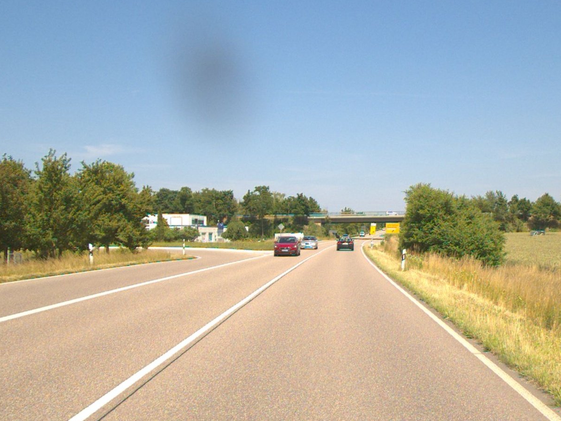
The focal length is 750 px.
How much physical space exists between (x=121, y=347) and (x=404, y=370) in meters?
3.95

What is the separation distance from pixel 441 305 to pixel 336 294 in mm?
4325

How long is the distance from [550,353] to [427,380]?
2.50 metres

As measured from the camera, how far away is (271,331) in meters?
12.1

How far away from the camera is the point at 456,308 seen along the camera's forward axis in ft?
48.2

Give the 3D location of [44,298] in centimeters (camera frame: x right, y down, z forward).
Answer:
(-532, 192, 1763)

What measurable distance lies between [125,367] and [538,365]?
4737 millimetres

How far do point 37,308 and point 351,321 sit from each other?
6553 mm

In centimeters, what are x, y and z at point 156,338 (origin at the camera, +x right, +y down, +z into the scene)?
(-182, 180, 1129)

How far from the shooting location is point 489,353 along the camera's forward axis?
384 inches

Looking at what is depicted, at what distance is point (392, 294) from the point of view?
63.4 feet

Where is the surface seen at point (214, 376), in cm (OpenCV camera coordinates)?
(-70, 169, 815)

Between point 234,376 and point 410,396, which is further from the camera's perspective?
point 234,376

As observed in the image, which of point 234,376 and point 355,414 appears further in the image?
point 234,376

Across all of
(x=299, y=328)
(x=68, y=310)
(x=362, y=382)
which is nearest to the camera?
(x=362, y=382)

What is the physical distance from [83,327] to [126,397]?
18.6 feet

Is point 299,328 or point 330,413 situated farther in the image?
point 299,328

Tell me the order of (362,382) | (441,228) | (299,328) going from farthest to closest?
(441,228) → (299,328) → (362,382)

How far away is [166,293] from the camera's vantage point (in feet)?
63.9

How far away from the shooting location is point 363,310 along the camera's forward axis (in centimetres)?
1528

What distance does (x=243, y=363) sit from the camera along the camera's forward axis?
904cm

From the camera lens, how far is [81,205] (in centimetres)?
4282

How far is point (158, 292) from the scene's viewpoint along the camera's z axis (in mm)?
19926
